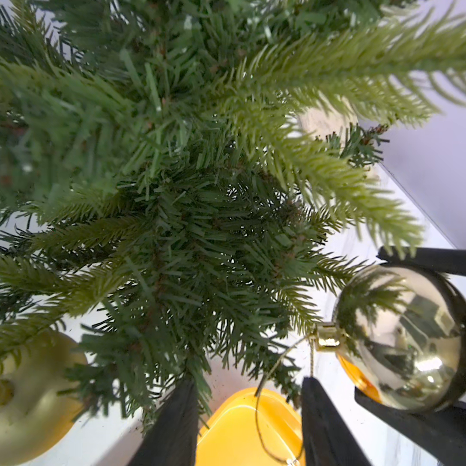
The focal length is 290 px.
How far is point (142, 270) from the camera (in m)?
0.128
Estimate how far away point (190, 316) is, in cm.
13.1
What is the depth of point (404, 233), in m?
0.076
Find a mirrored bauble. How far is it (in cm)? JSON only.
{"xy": [409, 337], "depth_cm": 10.9}
